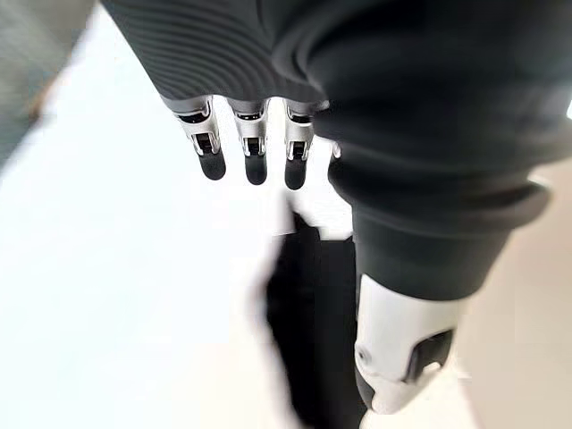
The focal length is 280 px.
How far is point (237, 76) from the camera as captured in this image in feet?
0.255

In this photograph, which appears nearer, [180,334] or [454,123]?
[454,123]

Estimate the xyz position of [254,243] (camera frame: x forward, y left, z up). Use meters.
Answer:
(0.194, 0.026, -0.009)

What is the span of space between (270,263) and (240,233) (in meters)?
0.030

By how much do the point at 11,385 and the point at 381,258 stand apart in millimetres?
242

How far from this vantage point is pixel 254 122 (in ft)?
0.461

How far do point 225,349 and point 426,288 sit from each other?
135 mm

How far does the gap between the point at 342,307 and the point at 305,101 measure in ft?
0.511

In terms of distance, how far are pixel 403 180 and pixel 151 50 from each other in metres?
0.073

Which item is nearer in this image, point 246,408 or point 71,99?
point 246,408

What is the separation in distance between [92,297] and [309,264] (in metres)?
0.152

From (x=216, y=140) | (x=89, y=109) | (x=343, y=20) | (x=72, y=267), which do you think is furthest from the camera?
(x=89, y=109)

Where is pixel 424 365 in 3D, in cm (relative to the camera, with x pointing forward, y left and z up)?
(8.3, -4.0, -4.0)

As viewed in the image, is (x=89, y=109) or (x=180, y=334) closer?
(x=180, y=334)

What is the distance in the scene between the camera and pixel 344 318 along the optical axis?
0.667 feet

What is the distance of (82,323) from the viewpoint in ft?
0.601

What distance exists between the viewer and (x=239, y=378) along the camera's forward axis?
16.1 centimetres

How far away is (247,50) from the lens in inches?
2.67

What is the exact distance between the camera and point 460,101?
46 millimetres

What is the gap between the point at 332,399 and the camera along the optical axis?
0.586ft

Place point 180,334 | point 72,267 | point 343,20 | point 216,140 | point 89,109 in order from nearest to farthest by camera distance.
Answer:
point 343,20
point 216,140
point 180,334
point 72,267
point 89,109

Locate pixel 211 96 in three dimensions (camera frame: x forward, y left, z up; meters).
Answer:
(0.115, 0.033, 0.055)

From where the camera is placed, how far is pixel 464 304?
7.2 cm
